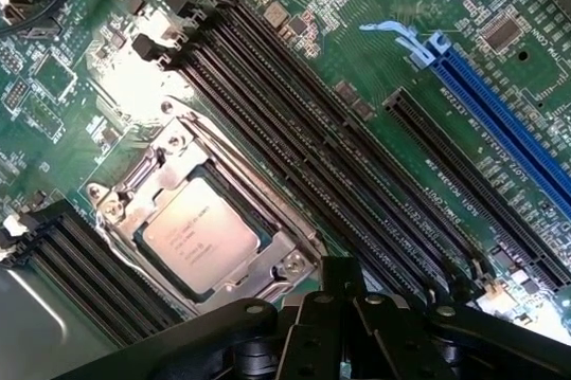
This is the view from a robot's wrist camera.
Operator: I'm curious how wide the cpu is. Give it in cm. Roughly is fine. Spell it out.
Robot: Four centimetres.
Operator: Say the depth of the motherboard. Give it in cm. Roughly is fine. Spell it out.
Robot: Thirteen centimetres.
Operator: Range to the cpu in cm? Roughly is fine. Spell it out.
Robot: Seventeen centimetres.
